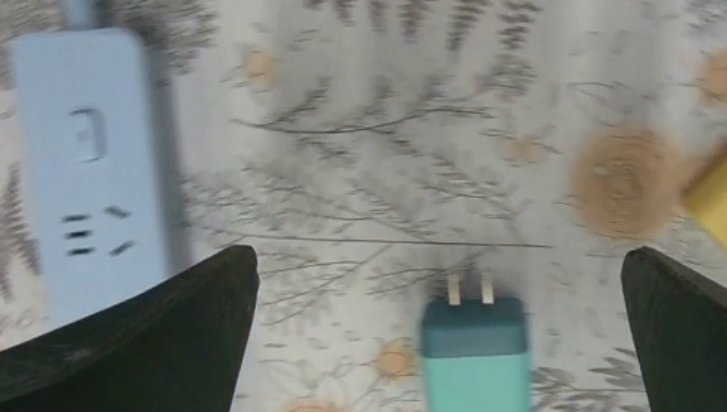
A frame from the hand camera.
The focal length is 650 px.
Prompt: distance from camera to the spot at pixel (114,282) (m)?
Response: 0.257 meters

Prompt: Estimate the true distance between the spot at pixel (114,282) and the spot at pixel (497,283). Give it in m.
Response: 0.147 meters

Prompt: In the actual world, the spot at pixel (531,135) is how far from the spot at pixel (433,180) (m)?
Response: 0.043 meters

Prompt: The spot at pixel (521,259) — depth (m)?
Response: 0.256 meters

